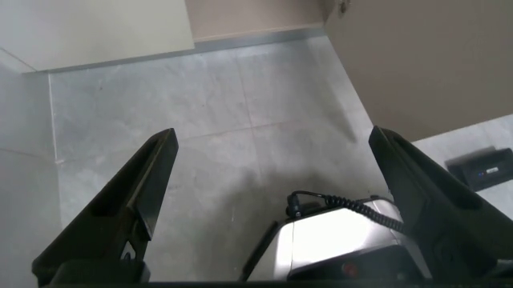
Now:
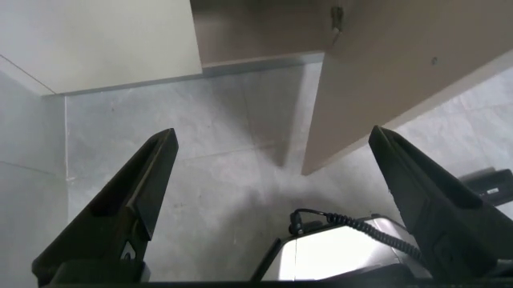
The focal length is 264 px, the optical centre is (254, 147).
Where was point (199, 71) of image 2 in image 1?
[192, 46]
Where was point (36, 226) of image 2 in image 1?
[26, 211]
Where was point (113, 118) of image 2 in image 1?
[102, 97]
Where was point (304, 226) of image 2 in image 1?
[301, 208]
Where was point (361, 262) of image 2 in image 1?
[358, 244]
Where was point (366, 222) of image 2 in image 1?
[365, 203]
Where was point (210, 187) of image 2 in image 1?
[205, 168]
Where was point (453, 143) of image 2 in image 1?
hidden
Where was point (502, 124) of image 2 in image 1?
hidden
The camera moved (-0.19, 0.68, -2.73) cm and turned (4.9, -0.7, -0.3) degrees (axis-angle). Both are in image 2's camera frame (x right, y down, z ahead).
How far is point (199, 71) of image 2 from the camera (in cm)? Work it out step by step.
In image 1: (192, 46)
Lens distortion: small
Without the rotation = (192, 46) rotated by (-4.9, 0.7, 0.3) degrees = (198, 71)
Shift in x = 198 - 199 = -1 px, too small to triangulate
Estimated depth ~ 77.4 cm
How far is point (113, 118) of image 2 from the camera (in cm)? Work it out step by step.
In image 1: (102, 97)
Lens distortion: small
Without the rotation = (102, 97) rotated by (-4.9, 0.7, 0.3) degrees = (108, 120)
Shift in x = 108 - 113 = -5 px, too small to triangulate
Estimated depth ~ 82.7 cm
